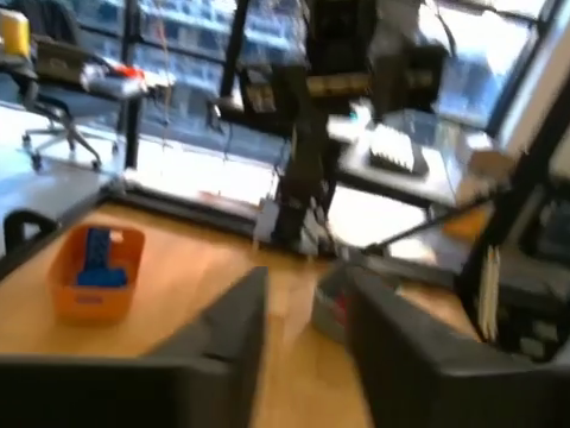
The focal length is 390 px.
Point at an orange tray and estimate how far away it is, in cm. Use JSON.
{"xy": [84, 303], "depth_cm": 46.0}
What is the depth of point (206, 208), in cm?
80.0
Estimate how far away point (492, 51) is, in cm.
314.4
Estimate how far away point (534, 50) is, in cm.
301.8
